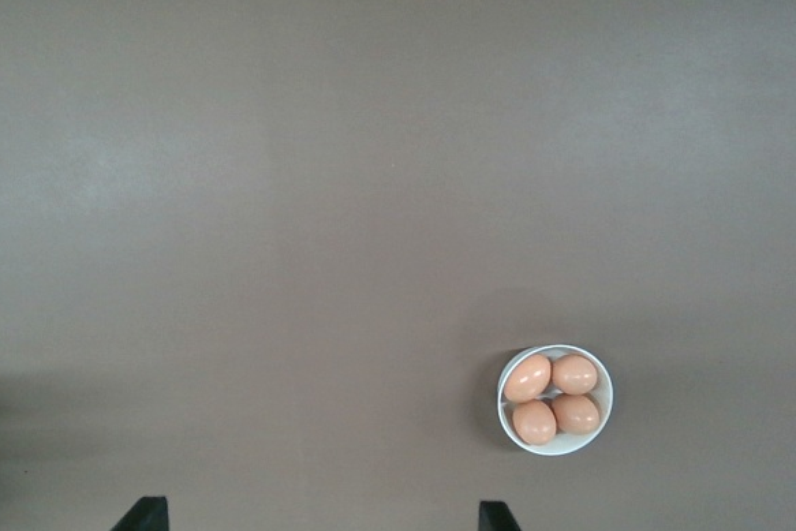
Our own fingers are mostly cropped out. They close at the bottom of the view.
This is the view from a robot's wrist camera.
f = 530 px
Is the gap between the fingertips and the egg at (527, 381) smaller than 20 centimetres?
no
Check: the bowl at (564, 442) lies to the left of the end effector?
no
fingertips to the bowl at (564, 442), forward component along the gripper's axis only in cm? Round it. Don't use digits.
thirty-seven centimetres
